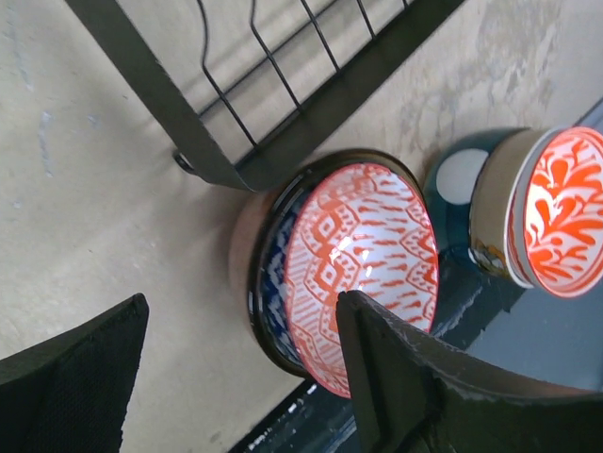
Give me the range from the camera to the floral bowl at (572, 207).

316 mm

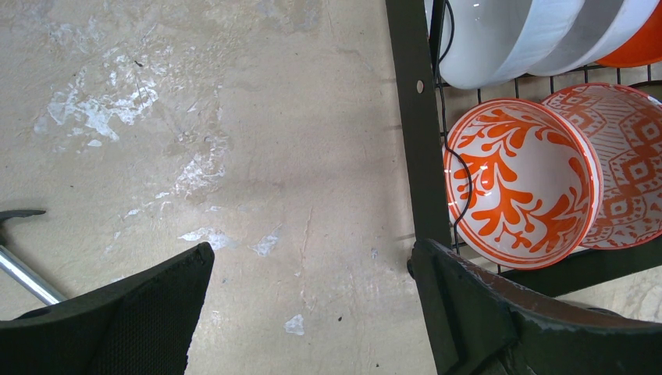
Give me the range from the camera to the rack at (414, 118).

232 mm

